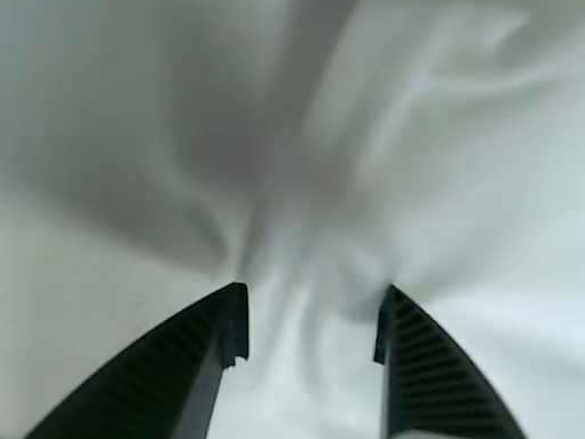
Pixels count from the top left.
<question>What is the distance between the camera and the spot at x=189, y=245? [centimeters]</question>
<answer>12.8</answer>
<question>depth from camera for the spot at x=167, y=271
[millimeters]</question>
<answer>131</answer>
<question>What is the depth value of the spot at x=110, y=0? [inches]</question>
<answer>4.0</answer>
